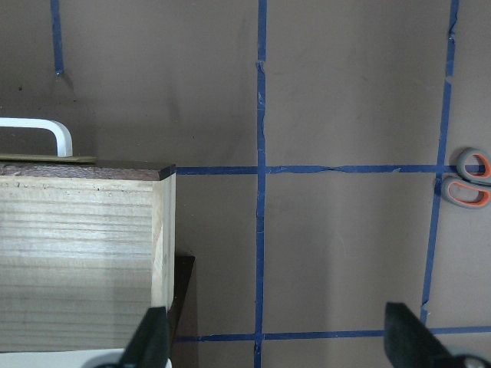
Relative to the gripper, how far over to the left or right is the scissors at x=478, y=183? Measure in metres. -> Right 0.298 m.
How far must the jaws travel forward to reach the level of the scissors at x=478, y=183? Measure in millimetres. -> 324 mm.
